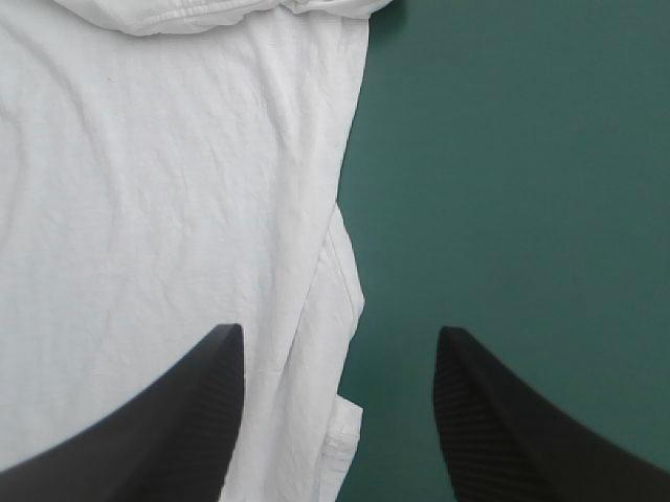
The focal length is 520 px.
The remaining forward travel before the fingers are even with the cloth at column 171, row 162 is 26 centimeters.
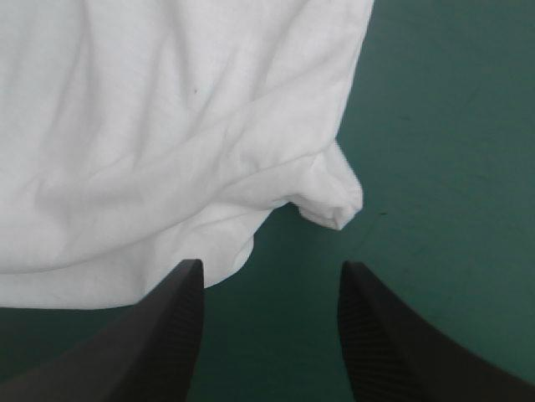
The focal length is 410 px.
The remaining forward travel before the fingers are even with the cloth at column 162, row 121 is 12 centimeters.
